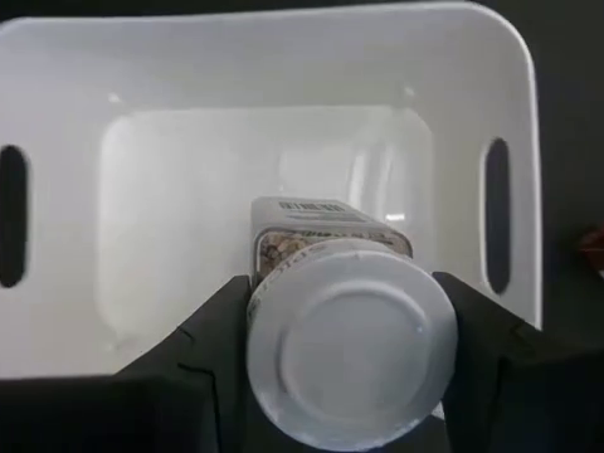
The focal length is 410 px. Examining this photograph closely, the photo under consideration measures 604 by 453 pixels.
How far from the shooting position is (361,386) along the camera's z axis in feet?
0.254

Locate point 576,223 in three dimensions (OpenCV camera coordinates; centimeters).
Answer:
(13.7, -0.2, 20.8)

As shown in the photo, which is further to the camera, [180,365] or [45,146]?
[45,146]

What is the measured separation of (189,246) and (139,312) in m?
0.042

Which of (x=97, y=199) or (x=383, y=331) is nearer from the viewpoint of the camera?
(x=383, y=331)

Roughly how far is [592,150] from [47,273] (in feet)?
0.877

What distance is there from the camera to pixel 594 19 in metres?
0.214

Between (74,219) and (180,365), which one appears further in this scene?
(74,219)

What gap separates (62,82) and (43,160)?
34 millimetres

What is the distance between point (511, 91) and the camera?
13.4cm

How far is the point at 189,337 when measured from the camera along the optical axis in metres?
0.072

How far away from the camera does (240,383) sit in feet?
0.244

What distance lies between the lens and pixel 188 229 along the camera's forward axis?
20.9cm

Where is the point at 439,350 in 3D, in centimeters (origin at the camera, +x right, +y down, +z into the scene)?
(2.6, 2.4, 7.8)

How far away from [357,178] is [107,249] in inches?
5.31

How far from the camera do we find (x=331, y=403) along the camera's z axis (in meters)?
0.077

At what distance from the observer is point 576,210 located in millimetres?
209
